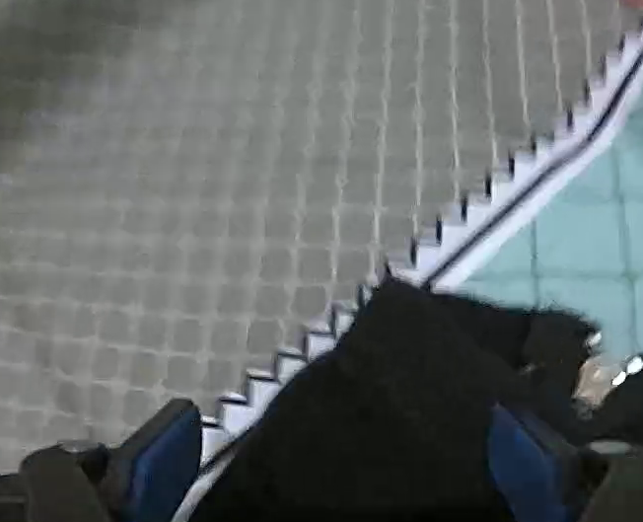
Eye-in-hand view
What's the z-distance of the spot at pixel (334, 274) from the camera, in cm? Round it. 21 cm
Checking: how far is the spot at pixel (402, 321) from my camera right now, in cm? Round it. 20 cm
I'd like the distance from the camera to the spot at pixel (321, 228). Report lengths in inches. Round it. 9 in
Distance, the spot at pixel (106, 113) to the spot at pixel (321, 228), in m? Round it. 0.07 m
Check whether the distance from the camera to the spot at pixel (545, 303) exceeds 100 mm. yes
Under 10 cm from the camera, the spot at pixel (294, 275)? no
